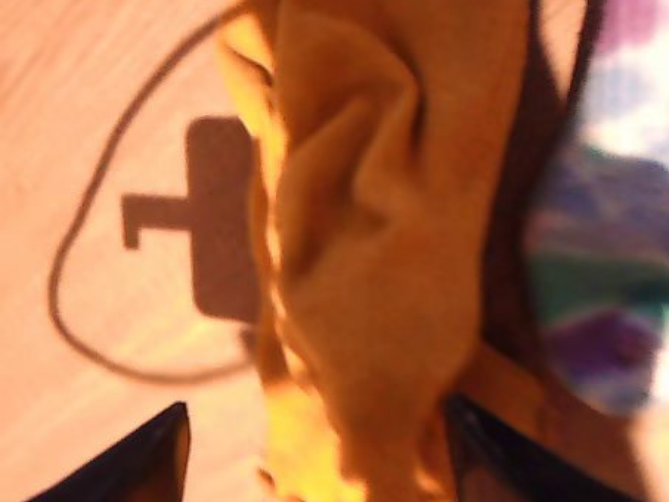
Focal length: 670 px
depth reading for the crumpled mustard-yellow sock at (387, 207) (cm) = 14.7
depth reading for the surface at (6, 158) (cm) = 23.4
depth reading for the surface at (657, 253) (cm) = 16.8
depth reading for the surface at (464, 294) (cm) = 15.1
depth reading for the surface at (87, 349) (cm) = 24.4
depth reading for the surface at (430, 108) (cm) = 15.0
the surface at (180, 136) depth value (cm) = 21.9
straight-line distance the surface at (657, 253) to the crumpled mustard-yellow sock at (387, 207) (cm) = 7.1
